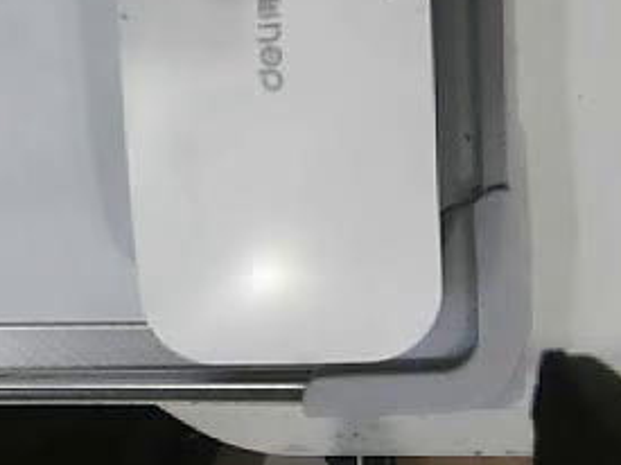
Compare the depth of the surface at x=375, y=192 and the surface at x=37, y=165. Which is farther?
the surface at x=37, y=165
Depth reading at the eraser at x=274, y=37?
21.3cm
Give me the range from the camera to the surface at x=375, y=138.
21.5cm
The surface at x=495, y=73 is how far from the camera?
24.3cm
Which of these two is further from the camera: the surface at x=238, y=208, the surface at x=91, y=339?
the surface at x=91, y=339
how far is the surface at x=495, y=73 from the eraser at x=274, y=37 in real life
5.6cm
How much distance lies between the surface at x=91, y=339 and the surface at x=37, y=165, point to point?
4.3cm
